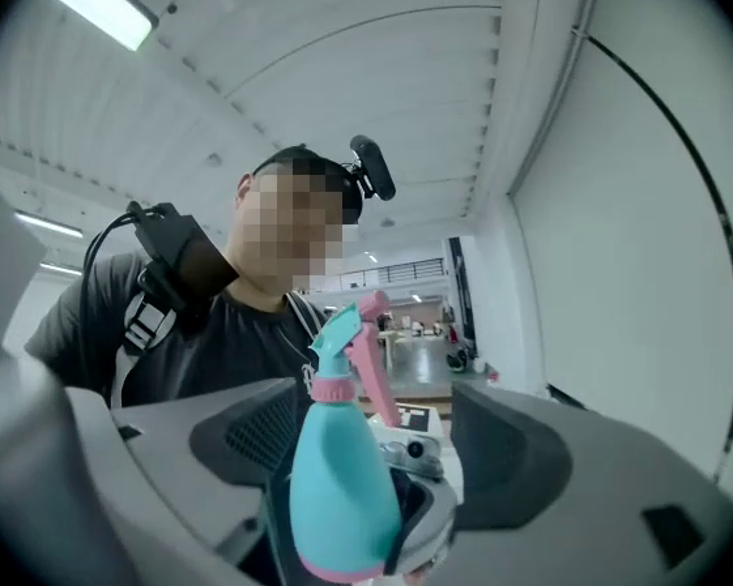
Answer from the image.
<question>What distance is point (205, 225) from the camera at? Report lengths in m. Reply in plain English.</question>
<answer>Maybe 2.38 metres.</answer>
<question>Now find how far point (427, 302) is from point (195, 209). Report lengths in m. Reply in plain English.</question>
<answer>My estimate is 7.01 metres.</answer>
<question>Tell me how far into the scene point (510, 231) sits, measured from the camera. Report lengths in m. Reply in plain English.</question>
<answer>The camera is 1.82 metres from point (510, 231).</answer>
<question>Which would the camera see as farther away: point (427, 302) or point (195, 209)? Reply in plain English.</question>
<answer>Farther: point (427, 302)</answer>
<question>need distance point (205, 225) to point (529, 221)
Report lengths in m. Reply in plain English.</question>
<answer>Roughly 4.13 metres.</answer>
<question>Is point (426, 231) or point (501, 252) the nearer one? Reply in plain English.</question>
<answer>Should be point (501, 252).</answer>
